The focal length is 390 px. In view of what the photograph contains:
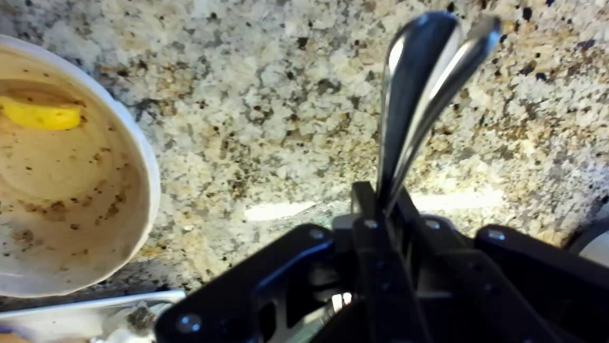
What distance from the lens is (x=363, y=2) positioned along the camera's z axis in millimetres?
316

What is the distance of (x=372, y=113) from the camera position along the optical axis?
1.171 ft

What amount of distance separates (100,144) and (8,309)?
0.709 feet

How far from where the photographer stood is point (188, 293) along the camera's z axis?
0.41 meters

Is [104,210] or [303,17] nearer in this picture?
[303,17]

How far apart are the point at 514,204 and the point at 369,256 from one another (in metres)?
0.38

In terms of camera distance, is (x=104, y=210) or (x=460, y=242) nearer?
(x=460, y=242)

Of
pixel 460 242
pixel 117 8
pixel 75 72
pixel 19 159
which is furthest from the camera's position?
pixel 19 159

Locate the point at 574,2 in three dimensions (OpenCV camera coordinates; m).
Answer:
(0.233, -0.145, 0.333)

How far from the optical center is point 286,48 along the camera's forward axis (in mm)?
323

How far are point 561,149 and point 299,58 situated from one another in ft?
0.94

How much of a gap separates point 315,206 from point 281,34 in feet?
0.55

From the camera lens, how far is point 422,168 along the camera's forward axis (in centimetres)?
38.6

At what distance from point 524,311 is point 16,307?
474mm

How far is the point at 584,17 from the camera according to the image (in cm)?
33.9

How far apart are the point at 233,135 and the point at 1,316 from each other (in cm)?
28.5

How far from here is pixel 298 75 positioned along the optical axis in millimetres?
334

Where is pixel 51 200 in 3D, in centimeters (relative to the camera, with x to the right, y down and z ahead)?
(-22.3, 2.5, 34.6)

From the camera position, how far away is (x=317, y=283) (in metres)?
0.12

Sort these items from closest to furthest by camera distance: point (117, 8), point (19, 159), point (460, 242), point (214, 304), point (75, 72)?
point (214, 304), point (460, 242), point (75, 72), point (117, 8), point (19, 159)

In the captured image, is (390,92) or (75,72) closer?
(390,92)

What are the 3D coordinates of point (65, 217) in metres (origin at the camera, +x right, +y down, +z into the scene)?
(-0.214, 0.041, 0.350)

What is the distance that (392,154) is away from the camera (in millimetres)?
136
